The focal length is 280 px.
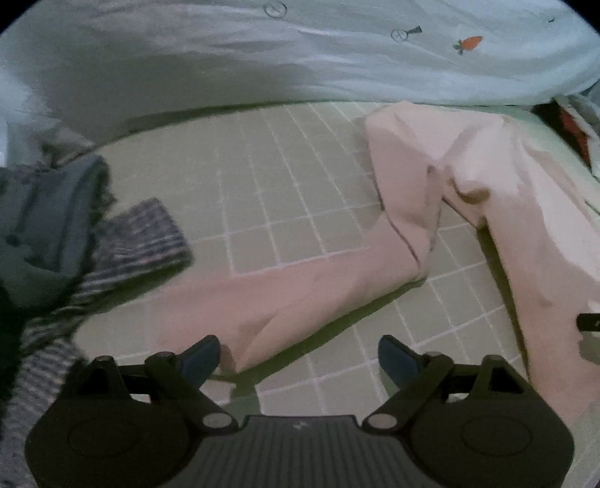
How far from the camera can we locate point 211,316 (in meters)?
0.19

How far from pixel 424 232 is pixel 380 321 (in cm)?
9.5

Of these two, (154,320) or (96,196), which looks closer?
(154,320)

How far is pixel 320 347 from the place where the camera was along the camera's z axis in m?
0.18

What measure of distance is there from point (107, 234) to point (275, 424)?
9.43 inches

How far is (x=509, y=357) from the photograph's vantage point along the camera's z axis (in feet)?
0.55

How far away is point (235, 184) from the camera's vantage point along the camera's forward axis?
26.4 cm

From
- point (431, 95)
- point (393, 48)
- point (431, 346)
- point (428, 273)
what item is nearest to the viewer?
point (431, 346)

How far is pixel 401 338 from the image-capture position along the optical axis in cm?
18.0

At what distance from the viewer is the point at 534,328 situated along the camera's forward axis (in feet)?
0.56

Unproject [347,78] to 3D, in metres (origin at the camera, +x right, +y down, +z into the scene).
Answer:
(0.071, -0.291, 0.337)

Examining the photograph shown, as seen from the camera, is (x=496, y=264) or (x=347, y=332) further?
(x=496, y=264)

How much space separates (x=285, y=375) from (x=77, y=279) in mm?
185

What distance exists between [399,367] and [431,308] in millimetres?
100

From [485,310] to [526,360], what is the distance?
0.06 m

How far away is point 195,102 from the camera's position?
1.117 feet

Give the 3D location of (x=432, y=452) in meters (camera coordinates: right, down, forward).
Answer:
(0.028, 0.038, 0.046)

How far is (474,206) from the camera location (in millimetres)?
250

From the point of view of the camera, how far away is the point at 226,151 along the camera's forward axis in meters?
0.30

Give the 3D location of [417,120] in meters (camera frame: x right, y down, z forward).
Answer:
(0.177, -0.230, 0.346)

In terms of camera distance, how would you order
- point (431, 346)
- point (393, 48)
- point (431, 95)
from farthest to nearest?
point (431, 95) → point (393, 48) → point (431, 346)

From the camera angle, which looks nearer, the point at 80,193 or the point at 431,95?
the point at 80,193

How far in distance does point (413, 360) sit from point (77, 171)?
354mm
